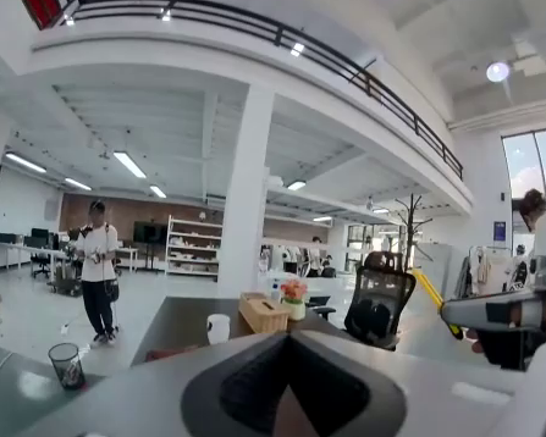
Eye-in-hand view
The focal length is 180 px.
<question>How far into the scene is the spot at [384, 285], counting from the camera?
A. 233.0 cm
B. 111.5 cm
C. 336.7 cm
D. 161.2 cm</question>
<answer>B</answer>
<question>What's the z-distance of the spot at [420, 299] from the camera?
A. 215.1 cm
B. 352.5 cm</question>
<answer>B</answer>
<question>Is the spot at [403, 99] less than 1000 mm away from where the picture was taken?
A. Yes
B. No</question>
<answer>B</answer>
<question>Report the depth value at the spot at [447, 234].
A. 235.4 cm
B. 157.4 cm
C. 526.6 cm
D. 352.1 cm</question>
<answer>D</answer>
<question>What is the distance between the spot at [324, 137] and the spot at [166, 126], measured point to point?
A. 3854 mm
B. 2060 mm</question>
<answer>B</answer>
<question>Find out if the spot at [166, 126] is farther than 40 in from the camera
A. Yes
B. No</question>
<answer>A</answer>
